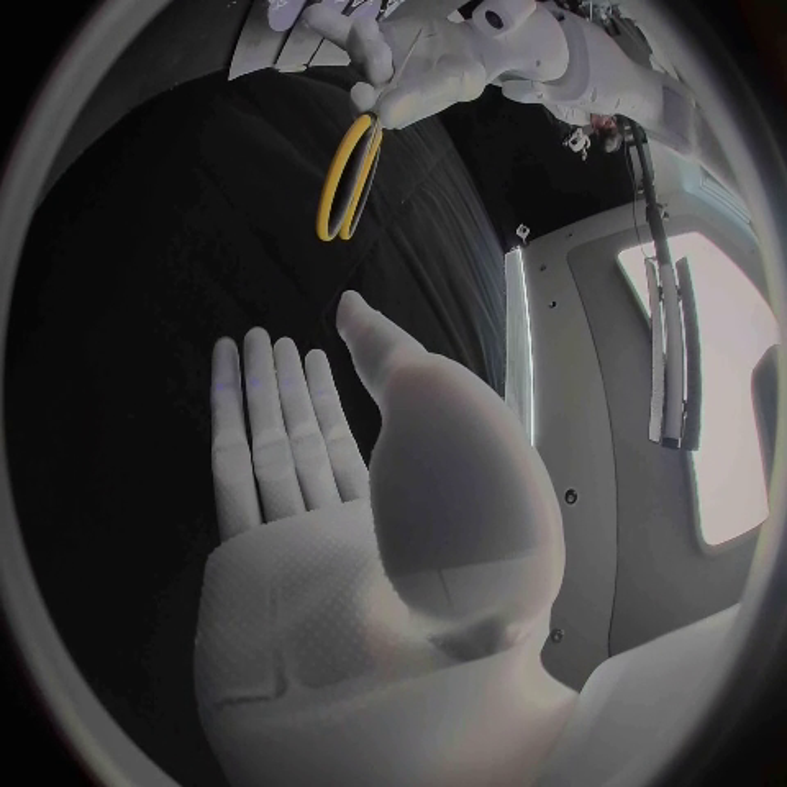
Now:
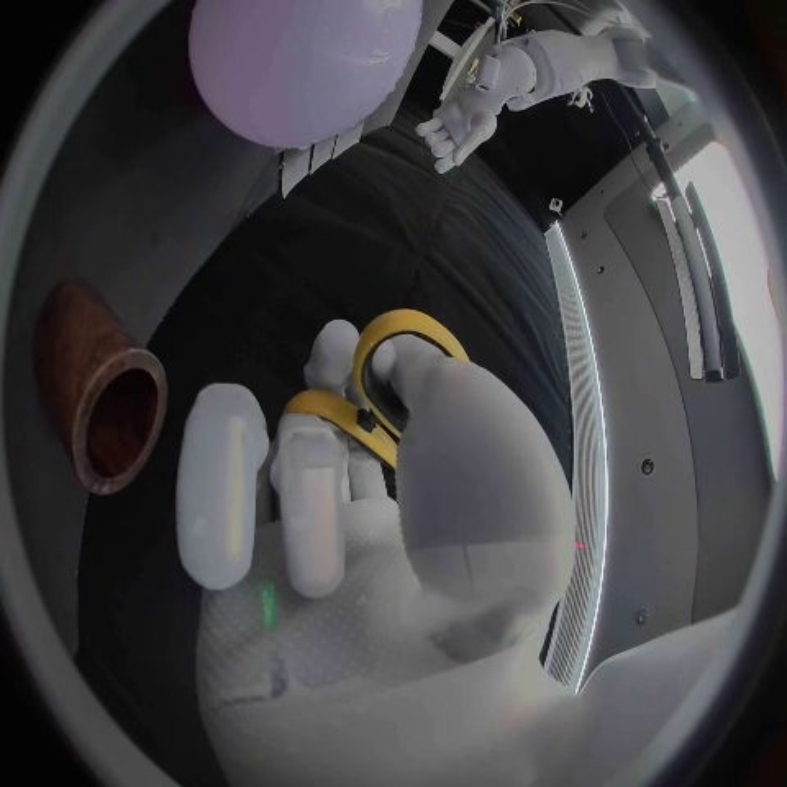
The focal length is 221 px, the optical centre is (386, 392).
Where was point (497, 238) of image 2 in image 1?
[462, 242]
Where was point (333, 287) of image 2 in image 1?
[275, 232]
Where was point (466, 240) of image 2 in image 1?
[433, 231]
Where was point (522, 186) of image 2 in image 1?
[495, 203]
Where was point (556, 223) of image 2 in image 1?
[518, 249]
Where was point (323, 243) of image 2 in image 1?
[276, 178]
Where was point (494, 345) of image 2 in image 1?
[441, 347]
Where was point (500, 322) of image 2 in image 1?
[451, 325]
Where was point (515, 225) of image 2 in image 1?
[481, 236]
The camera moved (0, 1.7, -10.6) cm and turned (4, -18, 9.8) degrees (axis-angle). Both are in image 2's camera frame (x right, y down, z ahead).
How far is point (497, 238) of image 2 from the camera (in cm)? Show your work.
Same point in image 1: (462, 242)
Lens distortion: too large to triangulate
Estimated depth ≈ 126.8 cm
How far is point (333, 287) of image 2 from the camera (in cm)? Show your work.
Same point in image 1: (275, 232)
Lens distortion: too large to triangulate
Estimated depth ≈ 64.3 cm
